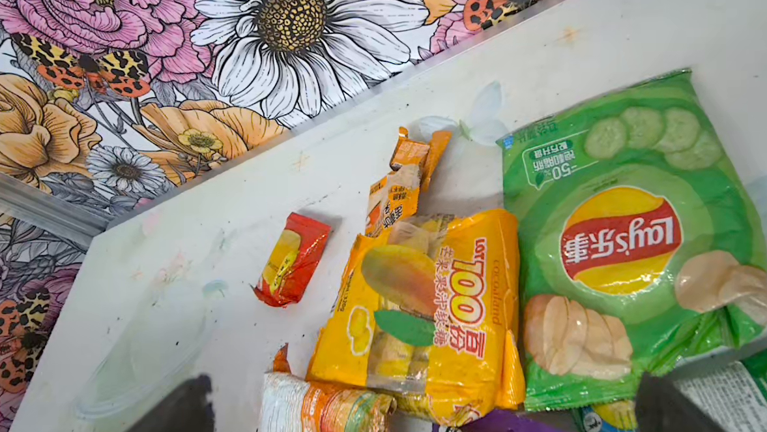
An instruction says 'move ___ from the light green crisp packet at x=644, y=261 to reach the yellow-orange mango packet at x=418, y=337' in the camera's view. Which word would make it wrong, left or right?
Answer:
right
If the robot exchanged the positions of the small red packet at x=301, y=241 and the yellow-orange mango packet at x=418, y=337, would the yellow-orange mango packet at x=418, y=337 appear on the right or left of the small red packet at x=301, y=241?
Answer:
left
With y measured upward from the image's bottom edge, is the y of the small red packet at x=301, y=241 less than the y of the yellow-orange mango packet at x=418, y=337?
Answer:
no
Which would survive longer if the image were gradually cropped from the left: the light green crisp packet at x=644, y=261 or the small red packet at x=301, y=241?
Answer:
the light green crisp packet
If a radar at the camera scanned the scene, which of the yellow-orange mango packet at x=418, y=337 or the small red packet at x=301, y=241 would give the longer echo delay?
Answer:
the small red packet
